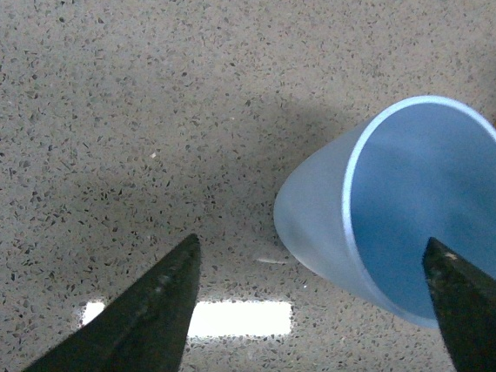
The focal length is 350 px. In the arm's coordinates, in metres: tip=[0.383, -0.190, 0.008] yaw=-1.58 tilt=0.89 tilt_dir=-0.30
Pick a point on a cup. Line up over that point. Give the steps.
Cup: pixel (423, 171)
Spot straight below the gripper: (228, 276)
Error right in the image ≈ 0.069 m
Error up in the image ≈ 0.045 m
Image right, in the arm's axes = (cos(yaw), sin(yaw)) = (cos(-1.58), sin(-1.58)) = (-0.009, -1.000)
Image up, in the arm's axes = (-sin(yaw), cos(yaw)) = (1.000, -0.009)
Move = error right × image right + error up × image up = 0.069 × (-0.009, -1.000) + 0.045 × (1.000, -0.009) = (0.044, -0.069) m
Target = tip + move = (0.383, -0.190) + (0.044, -0.069) = (0.427, -0.259) m
Length of the move = √(0.044² + (-0.069)²) = 0.082 m
Lined up before the move (within 0.02 m)? 0.082 ≥ 0.02, so no
